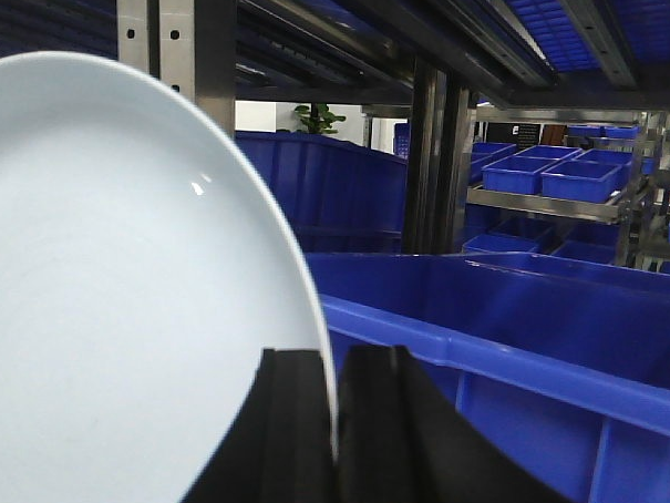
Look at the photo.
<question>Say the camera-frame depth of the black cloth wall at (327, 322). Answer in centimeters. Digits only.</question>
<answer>Black cloth wall not visible</answer>
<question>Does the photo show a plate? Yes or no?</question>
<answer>Yes</answer>
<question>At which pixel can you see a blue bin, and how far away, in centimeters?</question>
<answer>(507, 363), 26.8 centimeters</answer>
